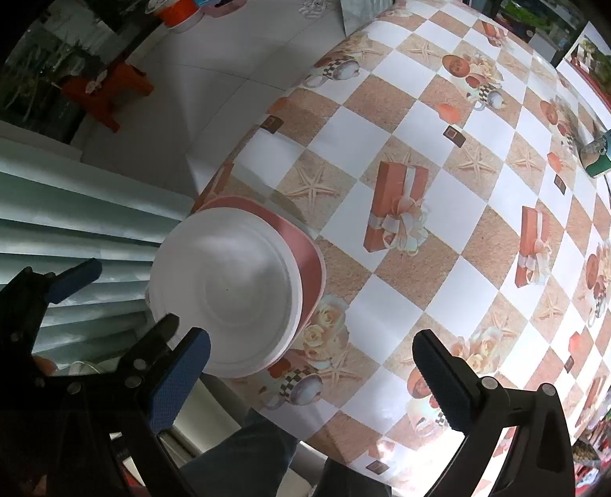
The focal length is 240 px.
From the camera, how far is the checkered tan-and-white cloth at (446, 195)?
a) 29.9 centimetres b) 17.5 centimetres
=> b) 17.5 centimetres
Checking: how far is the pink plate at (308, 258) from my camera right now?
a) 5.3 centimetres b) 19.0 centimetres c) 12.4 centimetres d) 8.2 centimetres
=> b) 19.0 centimetres
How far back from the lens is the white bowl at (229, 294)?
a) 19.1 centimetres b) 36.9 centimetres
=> a) 19.1 centimetres
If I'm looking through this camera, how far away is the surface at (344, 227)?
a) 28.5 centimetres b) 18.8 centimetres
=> b) 18.8 centimetres
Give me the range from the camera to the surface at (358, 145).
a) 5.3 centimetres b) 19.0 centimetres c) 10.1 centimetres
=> b) 19.0 centimetres
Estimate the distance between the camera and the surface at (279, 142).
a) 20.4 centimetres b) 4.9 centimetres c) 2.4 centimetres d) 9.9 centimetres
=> a) 20.4 centimetres
